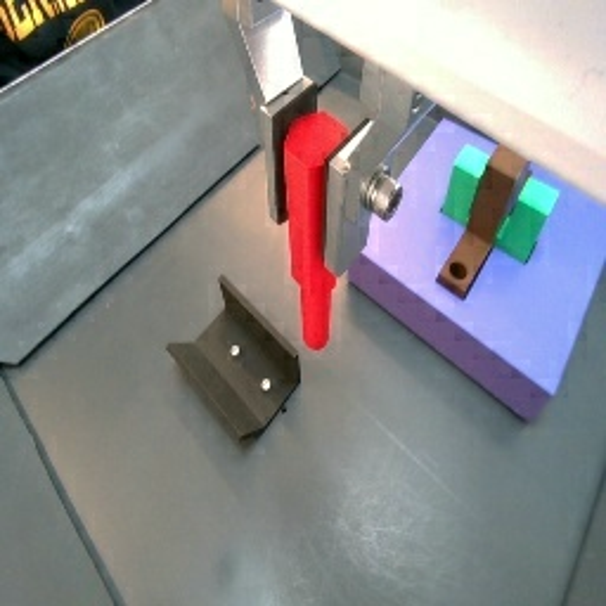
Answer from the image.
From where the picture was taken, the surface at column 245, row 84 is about 0.593 m away.
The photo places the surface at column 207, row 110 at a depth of 0.561 m.
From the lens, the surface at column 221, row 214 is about 0.539 m away.
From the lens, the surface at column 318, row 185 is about 0.125 m away.
